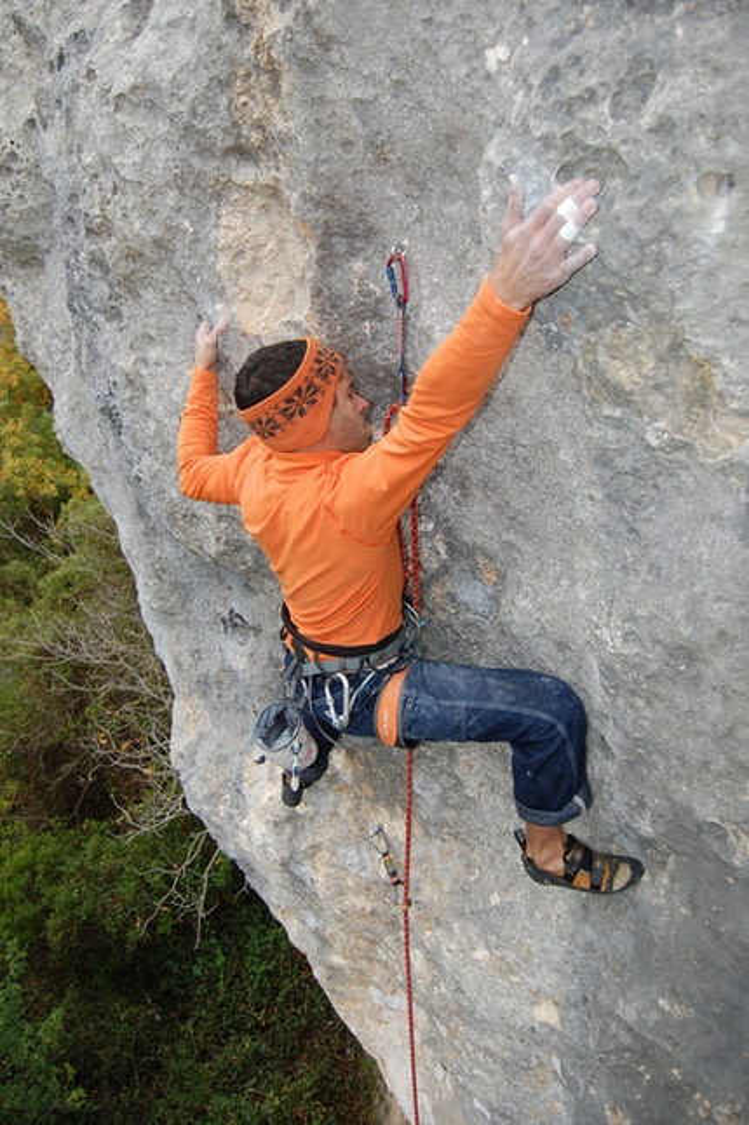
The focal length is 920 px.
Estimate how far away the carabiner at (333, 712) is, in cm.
306.0
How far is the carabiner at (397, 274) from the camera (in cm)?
272.1
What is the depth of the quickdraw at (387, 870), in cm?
389.1
